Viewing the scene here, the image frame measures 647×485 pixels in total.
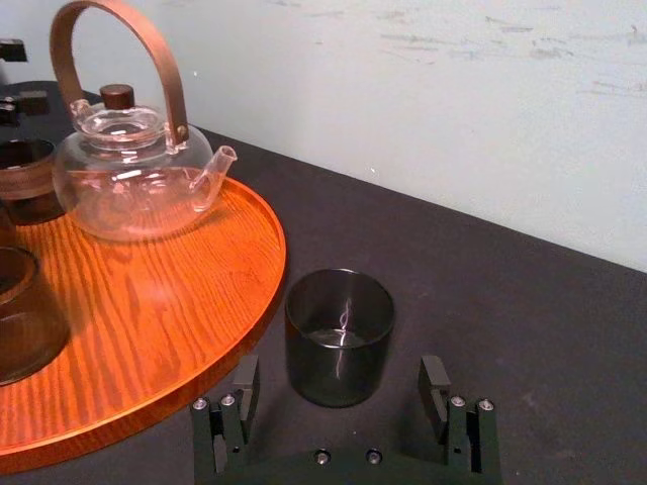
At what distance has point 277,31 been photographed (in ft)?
1.532

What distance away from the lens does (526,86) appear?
368 millimetres

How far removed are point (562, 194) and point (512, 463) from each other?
0.281 m

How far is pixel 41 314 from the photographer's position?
246 mm

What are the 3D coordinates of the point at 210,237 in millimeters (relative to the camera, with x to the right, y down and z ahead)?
(-109, -10, 376)

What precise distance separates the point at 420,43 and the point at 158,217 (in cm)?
30.3

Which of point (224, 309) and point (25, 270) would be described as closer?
point (25, 270)

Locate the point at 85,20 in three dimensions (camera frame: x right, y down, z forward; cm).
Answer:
(-38.9, -37.0, 64.0)

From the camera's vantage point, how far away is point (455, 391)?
0.864 feet

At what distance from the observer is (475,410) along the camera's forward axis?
148 mm

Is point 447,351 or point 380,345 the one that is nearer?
point 380,345

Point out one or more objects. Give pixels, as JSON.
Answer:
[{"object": "glass", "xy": [338, 333]}]

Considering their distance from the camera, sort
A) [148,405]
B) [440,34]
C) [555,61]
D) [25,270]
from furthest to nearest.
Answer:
[440,34] > [555,61] > [25,270] > [148,405]

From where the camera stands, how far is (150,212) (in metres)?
0.341

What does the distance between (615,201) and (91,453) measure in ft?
1.527

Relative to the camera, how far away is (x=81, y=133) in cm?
34.0

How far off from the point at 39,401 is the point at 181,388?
3.39 inches

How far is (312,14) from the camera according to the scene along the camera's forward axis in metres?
0.434
